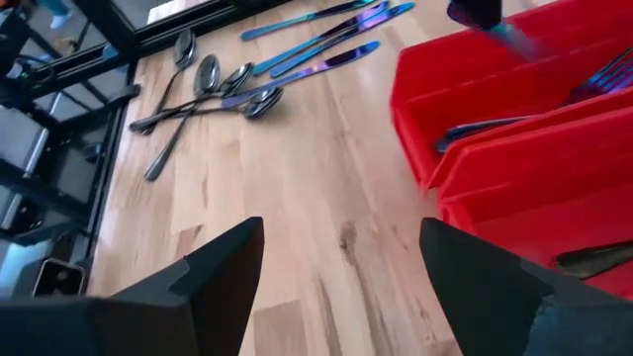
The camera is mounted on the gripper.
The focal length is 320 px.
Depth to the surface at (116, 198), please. 39.8 centimetres
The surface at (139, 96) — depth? 50.8 centimetres
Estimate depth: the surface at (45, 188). 138.0 centimetres
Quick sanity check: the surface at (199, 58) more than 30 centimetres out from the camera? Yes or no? yes
